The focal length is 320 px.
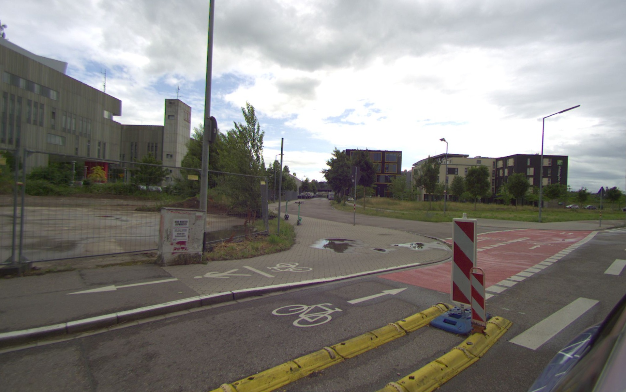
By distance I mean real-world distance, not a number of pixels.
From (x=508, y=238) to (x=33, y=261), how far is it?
1586 cm

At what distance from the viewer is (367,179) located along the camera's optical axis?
108 ft

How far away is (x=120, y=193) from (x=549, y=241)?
46.7 m

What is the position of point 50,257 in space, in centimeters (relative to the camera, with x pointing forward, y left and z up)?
(568, 453, -110)

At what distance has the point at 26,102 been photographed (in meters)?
59.4

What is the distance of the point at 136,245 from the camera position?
8.33 metres

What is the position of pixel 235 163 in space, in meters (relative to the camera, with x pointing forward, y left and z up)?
(18.39, 4.17, 1.57)

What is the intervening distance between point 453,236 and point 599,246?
4.97 meters

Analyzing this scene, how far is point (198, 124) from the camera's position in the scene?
3764 centimetres

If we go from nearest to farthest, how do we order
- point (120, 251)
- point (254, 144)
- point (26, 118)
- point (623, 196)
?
point (120, 251), point (254, 144), point (26, 118), point (623, 196)

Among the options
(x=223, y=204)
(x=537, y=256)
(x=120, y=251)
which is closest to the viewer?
(x=120, y=251)

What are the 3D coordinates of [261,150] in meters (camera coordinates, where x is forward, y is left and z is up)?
(18.74, 2.73, 2.34)

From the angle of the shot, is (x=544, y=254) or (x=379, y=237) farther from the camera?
(x=379, y=237)

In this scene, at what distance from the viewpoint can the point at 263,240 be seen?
29.0ft

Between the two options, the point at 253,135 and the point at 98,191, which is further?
the point at 98,191

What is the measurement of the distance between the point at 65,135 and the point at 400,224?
76587 mm

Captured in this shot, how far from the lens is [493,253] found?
982 cm

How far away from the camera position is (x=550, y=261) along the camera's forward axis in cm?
861

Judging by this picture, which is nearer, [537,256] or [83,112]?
[537,256]

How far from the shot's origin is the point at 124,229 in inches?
449

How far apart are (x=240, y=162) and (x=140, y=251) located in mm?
10944

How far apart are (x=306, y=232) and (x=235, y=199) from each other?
8681 mm

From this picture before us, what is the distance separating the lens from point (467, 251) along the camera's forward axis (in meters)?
10.2
